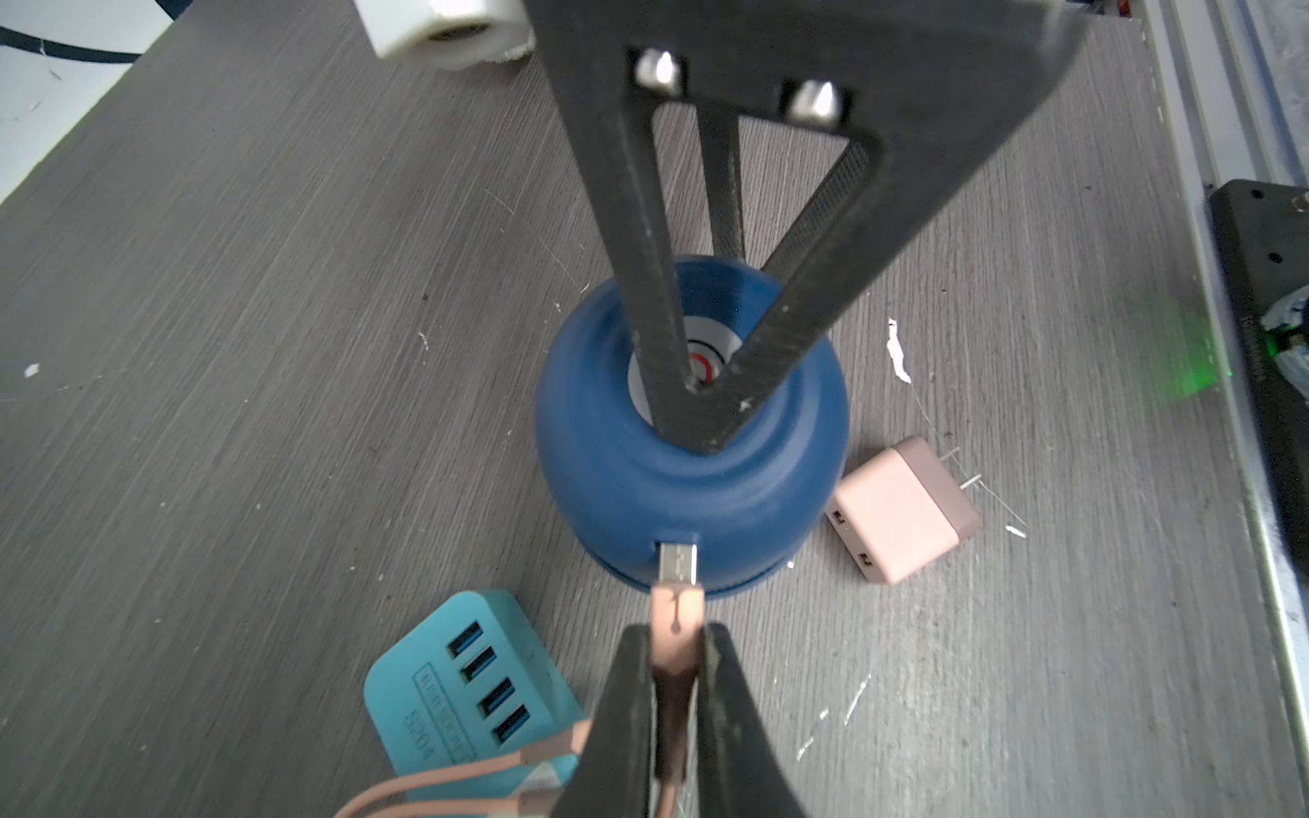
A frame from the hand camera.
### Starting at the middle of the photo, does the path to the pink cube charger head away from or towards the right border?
Towards

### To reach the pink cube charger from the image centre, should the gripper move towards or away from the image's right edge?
Towards

